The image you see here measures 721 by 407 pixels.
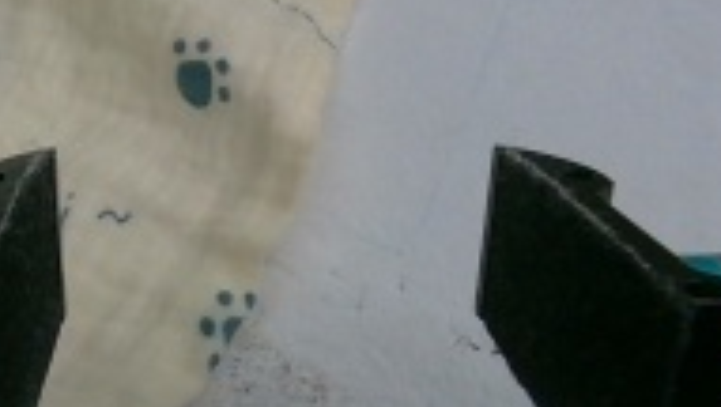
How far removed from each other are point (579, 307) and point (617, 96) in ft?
0.46

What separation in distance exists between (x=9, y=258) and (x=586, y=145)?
15.6 cm

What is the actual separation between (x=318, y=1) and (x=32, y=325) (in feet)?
0.50

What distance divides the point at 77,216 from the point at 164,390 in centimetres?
4.2

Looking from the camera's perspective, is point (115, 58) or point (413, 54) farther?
point (413, 54)

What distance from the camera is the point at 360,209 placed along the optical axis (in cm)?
18.0

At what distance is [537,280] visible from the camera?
0.10 meters

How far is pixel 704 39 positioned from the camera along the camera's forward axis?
0.24m

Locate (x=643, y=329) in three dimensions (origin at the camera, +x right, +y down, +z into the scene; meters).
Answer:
(0.024, 0.011, 0.079)

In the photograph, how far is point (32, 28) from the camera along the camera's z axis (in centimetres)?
19.3

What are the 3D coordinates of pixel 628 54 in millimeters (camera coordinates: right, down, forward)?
(67, -39, 230)

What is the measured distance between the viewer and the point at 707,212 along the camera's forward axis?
20.1 centimetres

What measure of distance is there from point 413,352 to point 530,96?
0.08 meters

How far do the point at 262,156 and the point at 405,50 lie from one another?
0.05m

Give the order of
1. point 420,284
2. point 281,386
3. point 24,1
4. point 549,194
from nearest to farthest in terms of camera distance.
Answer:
point 549,194 < point 281,386 < point 420,284 < point 24,1

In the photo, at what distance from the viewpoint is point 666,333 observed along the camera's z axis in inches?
3.01

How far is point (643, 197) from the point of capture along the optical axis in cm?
20.0

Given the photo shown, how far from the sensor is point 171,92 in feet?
0.61

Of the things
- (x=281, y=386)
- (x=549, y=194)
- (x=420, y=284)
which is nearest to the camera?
(x=549, y=194)

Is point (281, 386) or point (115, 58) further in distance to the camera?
point (115, 58)

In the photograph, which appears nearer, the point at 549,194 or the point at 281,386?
the point at 549,194

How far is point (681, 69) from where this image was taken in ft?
0.76

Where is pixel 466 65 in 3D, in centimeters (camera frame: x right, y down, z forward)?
(2.5, -3.5, 21.5)
